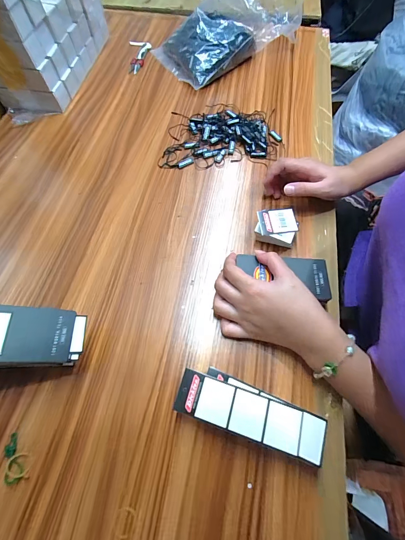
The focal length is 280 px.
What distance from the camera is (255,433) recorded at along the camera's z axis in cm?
29.5

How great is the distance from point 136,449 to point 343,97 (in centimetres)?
142.5

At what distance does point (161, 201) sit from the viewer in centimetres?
42.2

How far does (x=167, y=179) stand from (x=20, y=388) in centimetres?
32.2

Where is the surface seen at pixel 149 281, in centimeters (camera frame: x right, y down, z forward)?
(-6.9, 0.8, 38.0)

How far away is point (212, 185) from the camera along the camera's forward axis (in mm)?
432

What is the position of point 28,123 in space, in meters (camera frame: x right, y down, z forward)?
(-0.321, -0.275, 0.483)

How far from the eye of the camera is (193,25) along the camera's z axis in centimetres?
47.2

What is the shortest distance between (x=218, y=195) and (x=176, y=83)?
0.975ft

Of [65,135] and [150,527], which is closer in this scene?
[150,527]

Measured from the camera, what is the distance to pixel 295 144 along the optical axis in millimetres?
454

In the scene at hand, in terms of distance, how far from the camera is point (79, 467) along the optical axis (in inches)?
12.49

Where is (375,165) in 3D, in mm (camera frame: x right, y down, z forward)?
(238, -147, 362)

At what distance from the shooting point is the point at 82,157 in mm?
465

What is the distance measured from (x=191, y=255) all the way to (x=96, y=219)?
152mm

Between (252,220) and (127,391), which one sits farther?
(252,220)

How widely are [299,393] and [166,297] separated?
7.17 inches

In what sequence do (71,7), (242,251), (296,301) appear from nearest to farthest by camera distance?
(296,301), (242,251), (71,7)

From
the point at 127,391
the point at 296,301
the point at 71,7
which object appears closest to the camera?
the point at 296,301

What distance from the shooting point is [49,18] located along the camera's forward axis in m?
0.407

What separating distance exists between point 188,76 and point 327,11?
852 millimetres

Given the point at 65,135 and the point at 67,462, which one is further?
the point at 65,135

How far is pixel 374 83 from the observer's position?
0.688 metres
